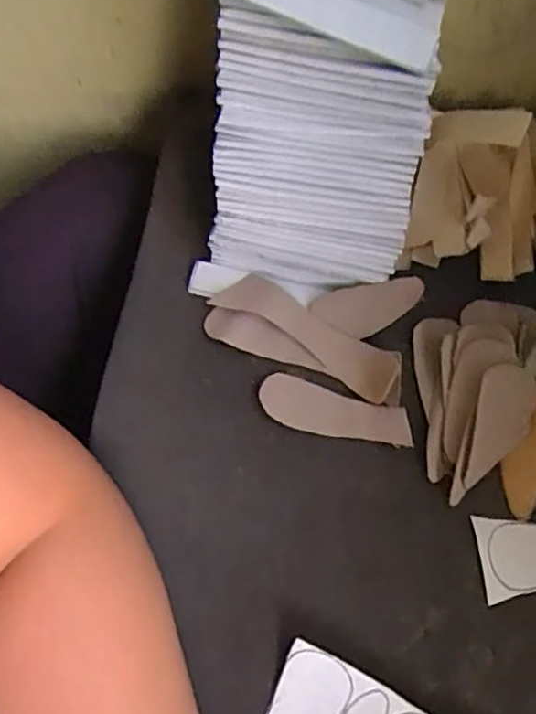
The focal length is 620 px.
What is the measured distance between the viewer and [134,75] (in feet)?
1.524

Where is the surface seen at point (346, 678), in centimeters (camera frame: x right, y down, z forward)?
(3.7, 15.1, 29.9)

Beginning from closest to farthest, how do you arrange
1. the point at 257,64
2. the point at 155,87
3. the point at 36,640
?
1. the point at 36,640
2. the point at 257,64
3. the point at 155,87

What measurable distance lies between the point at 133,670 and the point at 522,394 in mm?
233

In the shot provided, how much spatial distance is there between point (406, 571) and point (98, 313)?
228 mm

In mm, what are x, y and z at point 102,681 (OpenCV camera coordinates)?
(-62, 124, 249)

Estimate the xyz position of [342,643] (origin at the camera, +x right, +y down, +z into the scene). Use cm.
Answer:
(3.8, 14.2, 31.5)

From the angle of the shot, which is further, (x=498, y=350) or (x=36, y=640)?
(x=498, y=350)

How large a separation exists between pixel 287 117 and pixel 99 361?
17.0 centimetres

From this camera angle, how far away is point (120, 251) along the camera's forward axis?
398 mm

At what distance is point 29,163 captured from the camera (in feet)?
1.945

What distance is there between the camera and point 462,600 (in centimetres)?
32.1

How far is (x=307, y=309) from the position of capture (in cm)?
37.6

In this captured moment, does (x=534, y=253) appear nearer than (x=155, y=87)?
Yes

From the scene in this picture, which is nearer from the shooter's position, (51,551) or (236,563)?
(51,551)

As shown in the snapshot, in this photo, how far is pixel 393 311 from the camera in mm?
356

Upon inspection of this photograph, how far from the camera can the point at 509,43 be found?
1.312 ft

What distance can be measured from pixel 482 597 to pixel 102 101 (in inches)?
17.60

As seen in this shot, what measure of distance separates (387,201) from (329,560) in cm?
19.4

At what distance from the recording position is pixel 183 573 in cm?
32.7

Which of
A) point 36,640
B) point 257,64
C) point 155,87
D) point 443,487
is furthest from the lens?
point 155,87

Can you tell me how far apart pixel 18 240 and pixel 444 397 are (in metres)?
0.291

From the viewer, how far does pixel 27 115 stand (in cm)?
53.7
